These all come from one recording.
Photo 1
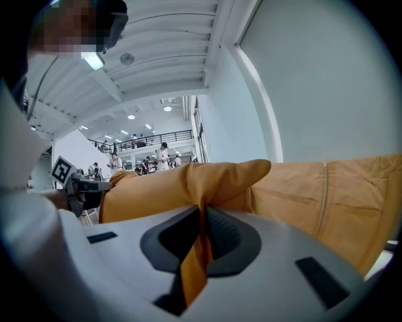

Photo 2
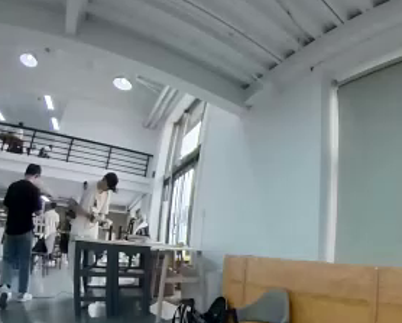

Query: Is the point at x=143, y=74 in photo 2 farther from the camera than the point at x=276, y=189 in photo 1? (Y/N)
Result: Y.
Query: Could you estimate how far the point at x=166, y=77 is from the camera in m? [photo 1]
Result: 1.52
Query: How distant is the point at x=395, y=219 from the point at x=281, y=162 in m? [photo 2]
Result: 1.07
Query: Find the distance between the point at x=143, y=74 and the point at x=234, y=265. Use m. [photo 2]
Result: 2.08
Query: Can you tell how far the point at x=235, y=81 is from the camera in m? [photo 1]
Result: 0.88
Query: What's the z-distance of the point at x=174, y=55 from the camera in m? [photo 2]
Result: 2.41
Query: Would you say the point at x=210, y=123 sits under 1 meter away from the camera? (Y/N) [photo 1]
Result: N.
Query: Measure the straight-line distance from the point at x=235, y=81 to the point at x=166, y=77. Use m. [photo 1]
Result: 1.50
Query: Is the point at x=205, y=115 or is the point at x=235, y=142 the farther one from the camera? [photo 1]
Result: point at x=205, y=115
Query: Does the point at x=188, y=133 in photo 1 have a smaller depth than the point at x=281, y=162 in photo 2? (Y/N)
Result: N.
